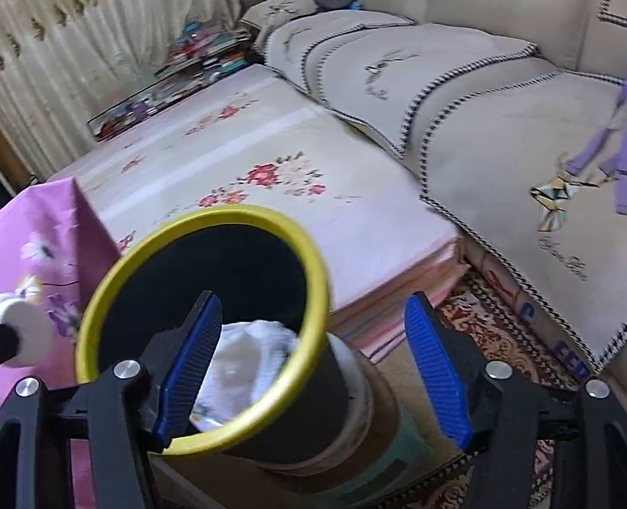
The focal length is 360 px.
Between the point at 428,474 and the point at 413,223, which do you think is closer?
the point at 428,474

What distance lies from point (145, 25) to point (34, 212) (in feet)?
8.24

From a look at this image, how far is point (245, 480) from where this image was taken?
2.413 ft

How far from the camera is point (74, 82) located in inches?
82.10

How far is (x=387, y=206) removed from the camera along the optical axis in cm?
94.0

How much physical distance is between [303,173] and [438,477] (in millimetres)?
959

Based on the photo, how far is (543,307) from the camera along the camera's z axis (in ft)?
1.85

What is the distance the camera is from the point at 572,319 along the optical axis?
48.9 cm

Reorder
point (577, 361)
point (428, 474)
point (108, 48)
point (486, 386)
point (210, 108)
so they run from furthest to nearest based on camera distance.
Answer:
point (108, 48) → point (210, 108) → point (428, 474) → point (577, 361) → point (486, 386)

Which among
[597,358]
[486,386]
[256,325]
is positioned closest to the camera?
[486,386]

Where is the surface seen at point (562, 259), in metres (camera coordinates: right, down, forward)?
(0.400, 0.020, 0.481)

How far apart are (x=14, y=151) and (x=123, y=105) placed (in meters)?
1.12

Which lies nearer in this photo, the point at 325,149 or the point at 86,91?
the point at 325,149

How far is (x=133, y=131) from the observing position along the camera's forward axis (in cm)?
204.6

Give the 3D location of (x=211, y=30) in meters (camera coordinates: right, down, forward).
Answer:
(-0.768, -1.645, 2.220)

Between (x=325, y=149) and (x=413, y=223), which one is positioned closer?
(x=413, y=223)

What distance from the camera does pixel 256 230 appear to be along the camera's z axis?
0.33 meters

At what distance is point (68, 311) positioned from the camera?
29.3cm

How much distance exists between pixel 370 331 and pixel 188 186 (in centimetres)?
88.3

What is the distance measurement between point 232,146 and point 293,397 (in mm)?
1375

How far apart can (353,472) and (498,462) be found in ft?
1.59

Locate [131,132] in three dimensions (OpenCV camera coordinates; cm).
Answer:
(-119.9, -76.7, 204.3)

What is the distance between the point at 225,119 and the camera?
1.65 meters
